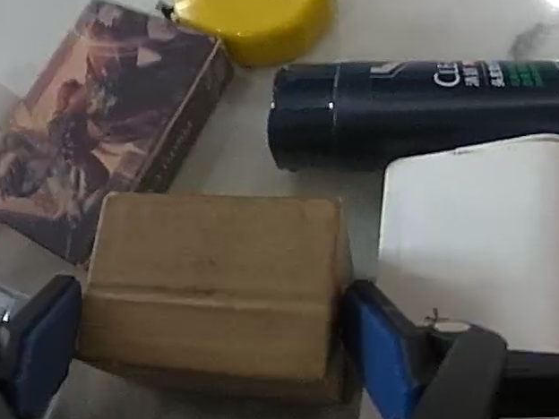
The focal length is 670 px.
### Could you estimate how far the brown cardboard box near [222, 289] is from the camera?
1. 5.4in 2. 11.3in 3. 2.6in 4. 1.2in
1

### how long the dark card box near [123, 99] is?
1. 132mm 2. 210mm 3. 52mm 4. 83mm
4

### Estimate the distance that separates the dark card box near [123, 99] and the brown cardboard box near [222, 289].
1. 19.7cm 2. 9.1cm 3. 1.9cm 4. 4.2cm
2

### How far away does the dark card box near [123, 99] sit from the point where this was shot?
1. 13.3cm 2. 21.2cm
2

